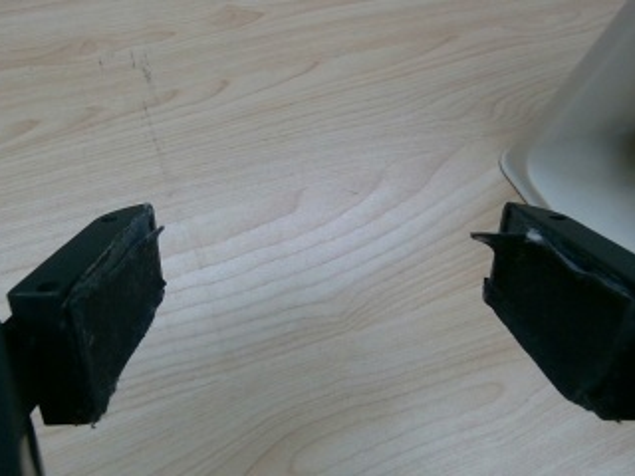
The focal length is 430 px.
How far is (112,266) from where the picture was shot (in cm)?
8.1

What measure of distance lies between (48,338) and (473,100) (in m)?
0.297

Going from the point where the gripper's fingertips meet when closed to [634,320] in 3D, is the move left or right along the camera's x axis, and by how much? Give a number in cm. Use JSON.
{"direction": "right", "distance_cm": 5.1}

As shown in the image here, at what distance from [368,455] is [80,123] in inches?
9.43

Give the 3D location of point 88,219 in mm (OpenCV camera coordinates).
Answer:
(-121, -10, 222)

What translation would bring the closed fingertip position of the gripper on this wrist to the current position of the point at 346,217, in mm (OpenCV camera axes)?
(16, -7, 133)

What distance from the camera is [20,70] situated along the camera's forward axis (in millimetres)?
266

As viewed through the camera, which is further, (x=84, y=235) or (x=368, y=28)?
(x=368, y=28)

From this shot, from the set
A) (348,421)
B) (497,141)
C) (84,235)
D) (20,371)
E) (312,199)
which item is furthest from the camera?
(497,141)

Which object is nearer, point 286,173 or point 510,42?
point 286,173

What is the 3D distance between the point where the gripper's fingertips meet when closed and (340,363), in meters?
0.114

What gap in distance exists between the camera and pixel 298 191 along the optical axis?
0.807ft

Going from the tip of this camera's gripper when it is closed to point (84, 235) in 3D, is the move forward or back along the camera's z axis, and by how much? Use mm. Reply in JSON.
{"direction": "back", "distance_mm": 21}

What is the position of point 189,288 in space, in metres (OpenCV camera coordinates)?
(-0.063, 0.025, 0.211)

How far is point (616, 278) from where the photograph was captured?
0.075m

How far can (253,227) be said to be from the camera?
0.759 feet

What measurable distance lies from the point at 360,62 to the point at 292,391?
22.6cm

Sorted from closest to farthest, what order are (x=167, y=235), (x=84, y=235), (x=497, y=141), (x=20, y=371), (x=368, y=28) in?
(x=20, y=371), (x=84, y=235), (x=167, y=235), (x=497, y=141), (x=368, y=28)

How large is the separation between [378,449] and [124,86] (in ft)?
0.835

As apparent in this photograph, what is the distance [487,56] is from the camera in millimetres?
323

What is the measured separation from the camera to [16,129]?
24.4cm

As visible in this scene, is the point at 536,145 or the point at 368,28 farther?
the point at 368,28

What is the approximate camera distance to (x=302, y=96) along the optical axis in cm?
28.2

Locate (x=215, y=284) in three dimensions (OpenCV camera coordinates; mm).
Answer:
(-51, 23, 213)

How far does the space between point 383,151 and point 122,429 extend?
20.3 cm

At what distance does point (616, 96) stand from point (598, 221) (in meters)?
0.066

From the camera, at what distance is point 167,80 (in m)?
0.276
